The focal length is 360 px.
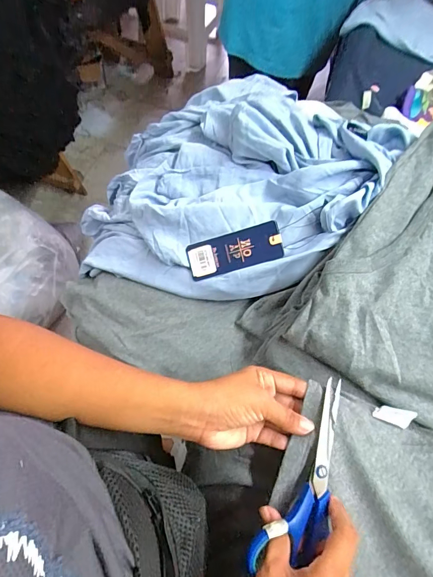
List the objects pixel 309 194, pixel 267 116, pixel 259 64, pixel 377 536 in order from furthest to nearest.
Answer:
pixel 259 64 > pixel 267 116 > pixel 309 194 > pixel 377 536

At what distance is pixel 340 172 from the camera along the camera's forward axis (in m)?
0.42

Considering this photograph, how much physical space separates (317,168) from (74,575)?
1.380 ft

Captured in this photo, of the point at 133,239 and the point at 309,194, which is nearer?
the point at 309,194

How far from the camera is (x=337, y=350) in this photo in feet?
1.17

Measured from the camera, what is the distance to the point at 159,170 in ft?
1.75

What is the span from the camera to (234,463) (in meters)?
0.39

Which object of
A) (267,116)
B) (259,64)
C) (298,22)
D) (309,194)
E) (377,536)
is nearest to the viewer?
(377,536)

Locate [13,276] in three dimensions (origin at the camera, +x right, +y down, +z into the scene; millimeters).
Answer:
(-654, -38, 1168)

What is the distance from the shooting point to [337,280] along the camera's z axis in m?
0.35

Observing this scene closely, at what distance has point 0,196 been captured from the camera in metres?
1.25

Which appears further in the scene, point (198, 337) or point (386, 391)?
point (198, 337)

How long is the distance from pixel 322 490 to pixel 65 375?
244 millimetres

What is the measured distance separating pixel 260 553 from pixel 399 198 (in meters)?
0.37

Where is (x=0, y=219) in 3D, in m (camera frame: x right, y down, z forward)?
(-0.706, -0.227, 1.187)

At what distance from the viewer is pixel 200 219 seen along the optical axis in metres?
0.46

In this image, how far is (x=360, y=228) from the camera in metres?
0.39

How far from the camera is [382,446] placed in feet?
1.13

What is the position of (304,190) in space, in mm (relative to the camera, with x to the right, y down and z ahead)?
(104, -116, 428)

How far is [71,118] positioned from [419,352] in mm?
1368

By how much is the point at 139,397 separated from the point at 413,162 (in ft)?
1.26

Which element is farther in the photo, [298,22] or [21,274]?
[21,274]

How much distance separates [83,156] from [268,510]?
206.8 cm
